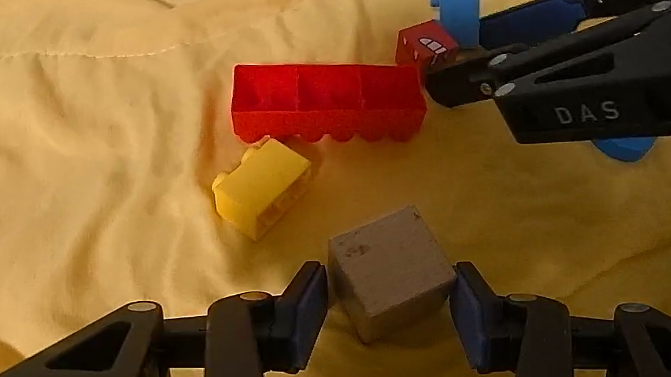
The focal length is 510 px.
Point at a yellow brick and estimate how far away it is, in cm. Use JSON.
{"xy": [261, 187], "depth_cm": 17.1}
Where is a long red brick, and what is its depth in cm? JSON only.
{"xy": [326, 100], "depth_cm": 18.7}
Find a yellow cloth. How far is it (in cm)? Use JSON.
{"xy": [46, 98], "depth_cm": 18.5}
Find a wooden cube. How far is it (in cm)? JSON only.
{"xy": [391, 282], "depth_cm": 13.8}
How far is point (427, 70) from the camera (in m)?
0.214
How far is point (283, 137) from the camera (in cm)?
19.6
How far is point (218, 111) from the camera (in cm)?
19.9
